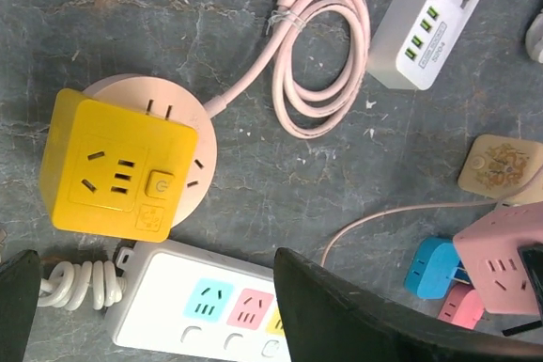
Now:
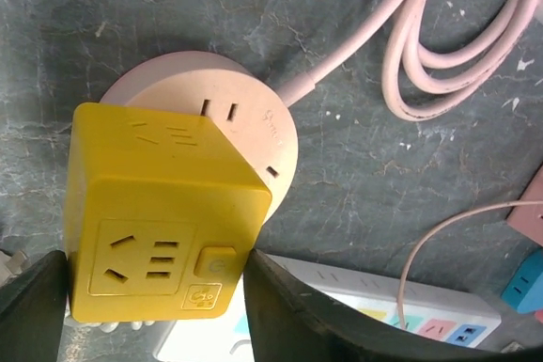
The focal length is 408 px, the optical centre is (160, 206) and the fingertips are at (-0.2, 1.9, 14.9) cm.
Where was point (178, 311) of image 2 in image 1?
[133, 230]
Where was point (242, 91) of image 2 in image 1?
[176, 97]
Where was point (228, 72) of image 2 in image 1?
[166, 82]
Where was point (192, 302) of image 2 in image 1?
[143, 222]
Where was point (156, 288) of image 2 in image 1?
[117, 203]
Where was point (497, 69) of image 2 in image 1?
[352, 104]
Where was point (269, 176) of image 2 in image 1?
[196, 166]
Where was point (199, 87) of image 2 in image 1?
[146, 90]
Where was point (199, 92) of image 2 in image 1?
[146, 93]
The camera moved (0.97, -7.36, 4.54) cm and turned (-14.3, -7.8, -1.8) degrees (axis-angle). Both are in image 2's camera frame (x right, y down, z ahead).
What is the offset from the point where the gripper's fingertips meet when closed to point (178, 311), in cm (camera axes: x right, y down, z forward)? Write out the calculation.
Match in image 1: (133, 230)
Lens distortion: small
With the camera's turn undone = (133, 230) rotated by (14.3, 7.8, 1.8) degrees = (190, 127)
Disparity in y = 127 - 311 = -184 px
Pixels from centre = 127 - 206 = -79 px
Depth = (focal length * move down - pixels from centre * move ahead) / disparity = (408 * (-7.36) - (-79) * 4.54) / (-184) = (-3002.88 - (-358.66)) / (-184) = -2644.22 / (-184) = 14.4 cm
Right of the camera = (x - centre x) * depth / focal length = (178 - 160) * 14.4 / 408 = 0.6 cm
Down from the camera = (y - centre y) * depth / focal length = (311 - 206) * 14.4 / 408 = 3.7 cm
From the fingertips = (right, down, depth) - fingertips = (0.6, 3.7, 14.4) - (-0.2, 1.9, 14.9) = (0.8, 1.8, -0.5) cm
Between the fingers? yes
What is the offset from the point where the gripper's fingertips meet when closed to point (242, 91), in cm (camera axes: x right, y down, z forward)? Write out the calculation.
Match in image 1: (176, 97)
Lens distortion: small
With the camera's turn undone = (176, 97) rotated by (14.3, 7.8, 1.8) degrees = (243, -24)
Disparity in y = -24 - 91 = -115 px
Pixels from centre = -24 - 206 = -230 px
Depth = (focal length * move down - pixels from centre * move ahead) / disparity = (408 * (-7.36) - (-230) * 4.54) / (-115) = (-3002.88 - (-1044.2)) / (-115) = -1958.68 / (-115) = 17.0 cm
Right of the camera = (x - centre x) * depth / focal length = (242 - 160) * 17.0 / 408 = 3.4 cm
Down from the camera = (y - centre y) * depth / focal length = (91 - 206) * 17.0 / 408 = -4.8 cm
From the fingertips = (right, down, depth) - fingertips = (3.4, -4.8, 17.0) - (-0.2, 1.9, 14.9) = (3.6, -6.7, 2.1) cm
Between the fingers? no
